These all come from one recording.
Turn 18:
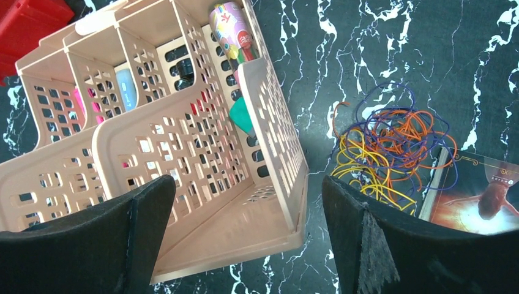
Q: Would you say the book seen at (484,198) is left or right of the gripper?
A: The answer is right.
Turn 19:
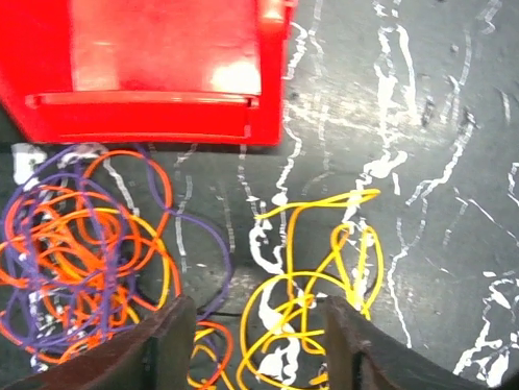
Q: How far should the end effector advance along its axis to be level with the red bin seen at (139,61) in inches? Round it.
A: The red bin seen at (139,61) is 6 inches ahead.
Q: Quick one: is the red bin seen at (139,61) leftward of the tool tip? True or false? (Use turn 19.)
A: true
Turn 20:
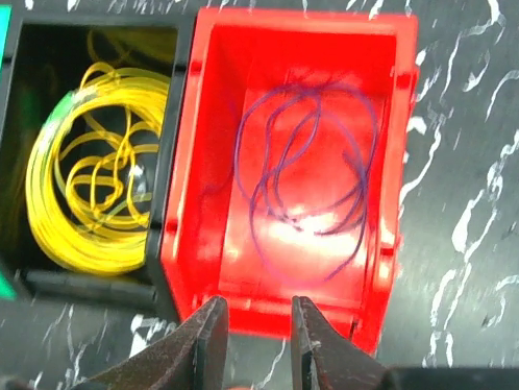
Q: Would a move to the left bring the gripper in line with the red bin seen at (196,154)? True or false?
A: true
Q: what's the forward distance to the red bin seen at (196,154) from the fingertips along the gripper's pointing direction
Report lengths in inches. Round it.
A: 5 inches or so.
